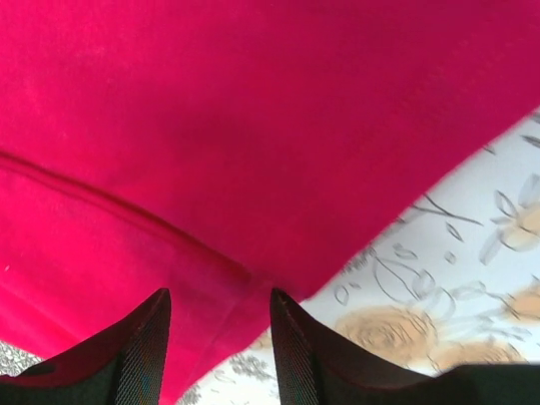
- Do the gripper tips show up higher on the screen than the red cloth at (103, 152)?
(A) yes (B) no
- B
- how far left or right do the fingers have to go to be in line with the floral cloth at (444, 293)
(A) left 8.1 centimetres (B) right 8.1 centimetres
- B
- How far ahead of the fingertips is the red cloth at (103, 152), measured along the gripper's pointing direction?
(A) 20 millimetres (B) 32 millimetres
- A
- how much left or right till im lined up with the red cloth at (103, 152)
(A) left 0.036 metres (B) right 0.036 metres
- A
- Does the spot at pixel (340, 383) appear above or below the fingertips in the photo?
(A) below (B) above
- A
